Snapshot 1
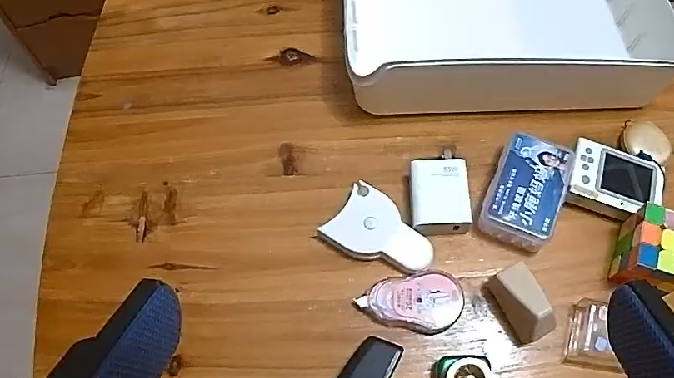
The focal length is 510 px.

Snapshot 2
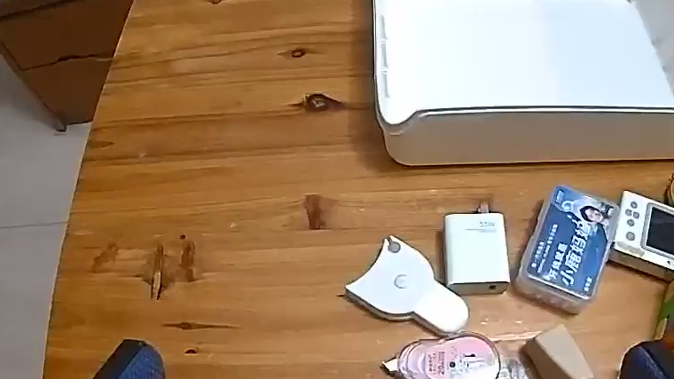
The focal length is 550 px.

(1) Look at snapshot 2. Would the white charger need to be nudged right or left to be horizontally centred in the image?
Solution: left
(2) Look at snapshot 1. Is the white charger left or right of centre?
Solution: right
